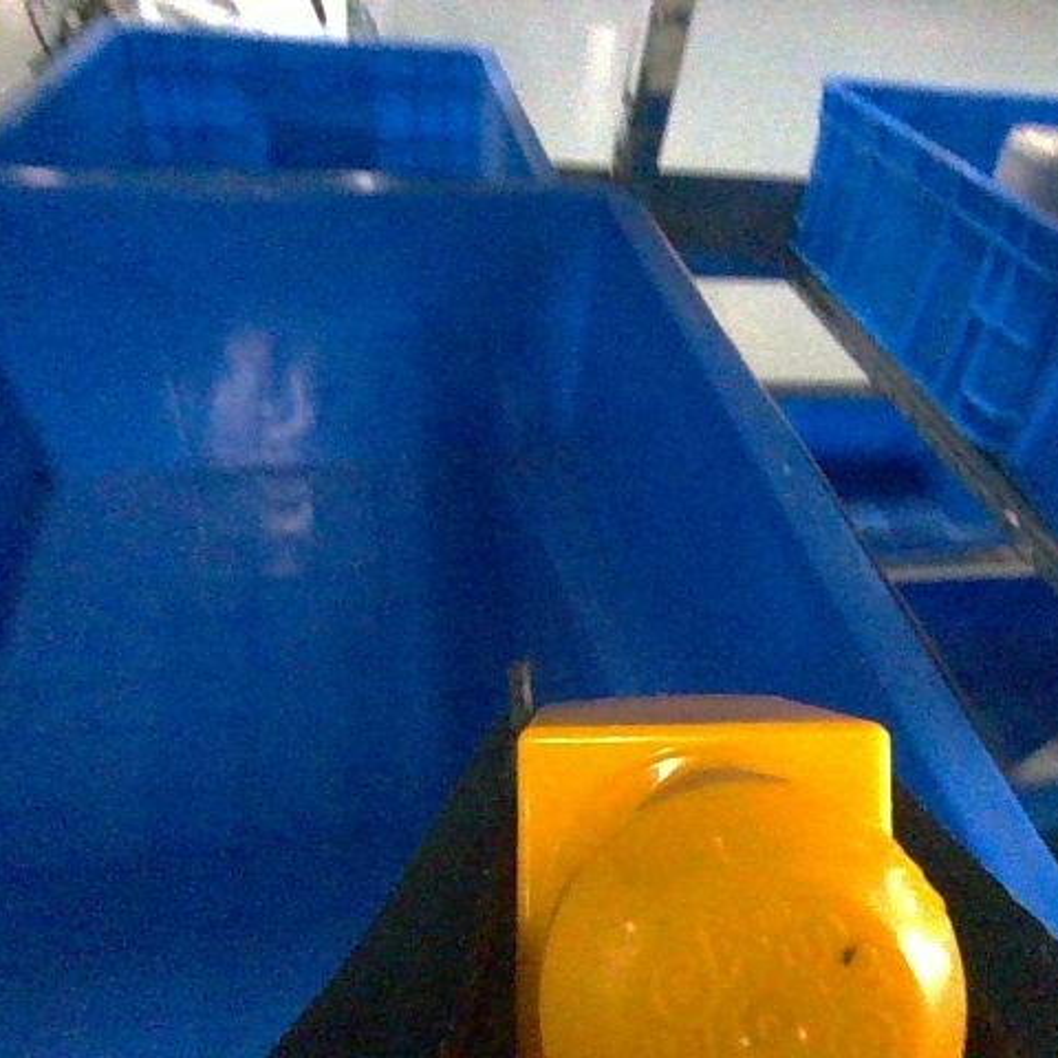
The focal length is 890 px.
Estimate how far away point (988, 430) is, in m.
0.65
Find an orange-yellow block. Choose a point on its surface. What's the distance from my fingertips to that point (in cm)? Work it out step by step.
Where the fingertips would meet: pixel (658, 748), depth: about 10.0 cm
Orange-yellow block: pixel (721, 898), depth: about 5.9 cm
Ahead = object depth - fingertip depth = 5.9 - 10.0 = -4.1 cm
Right of the fingertips: about 0.1 cm
Down from the fingertips: about 0.1 cm
Straight-line distance = sqrt(ahead^2 + right^2 + down^2) = sqrt((-4.1)^2 + 0.1^2 + 0.1^2) = 4.1 cm
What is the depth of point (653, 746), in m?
0.07
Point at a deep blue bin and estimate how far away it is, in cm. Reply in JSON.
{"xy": [144, 98], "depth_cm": 78.7}
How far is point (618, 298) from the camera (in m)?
0.45
